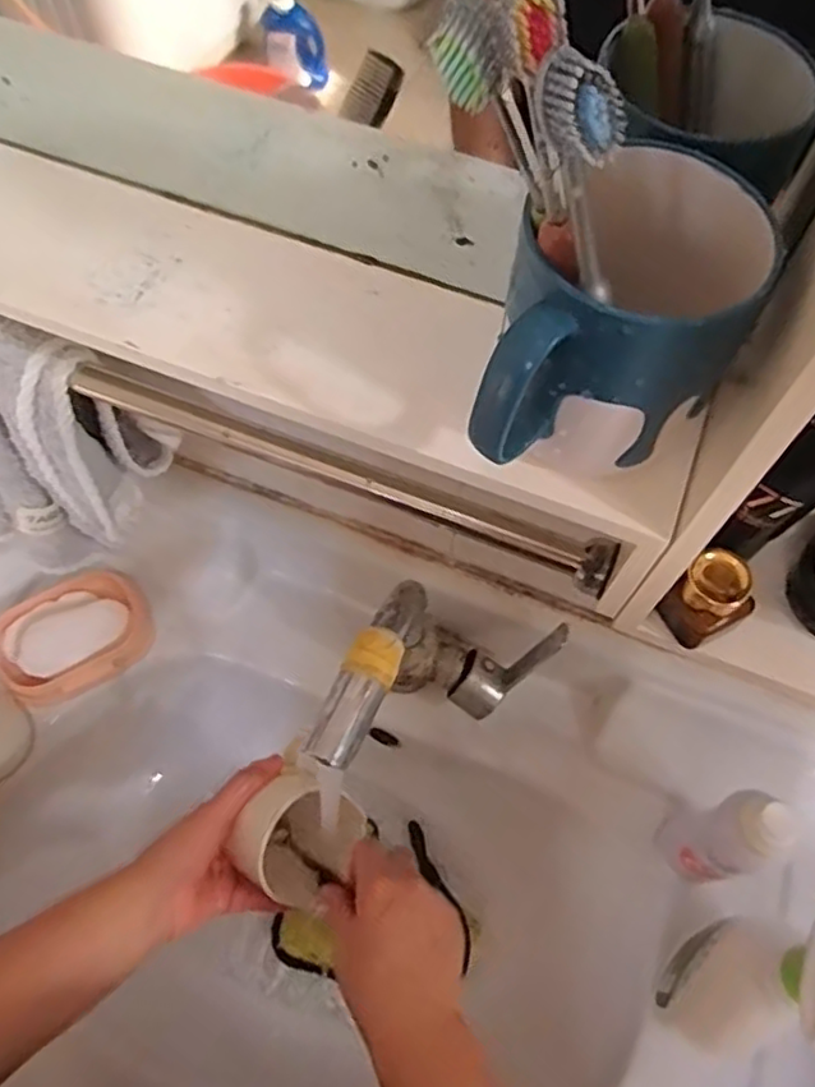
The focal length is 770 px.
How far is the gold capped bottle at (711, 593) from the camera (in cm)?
37.4
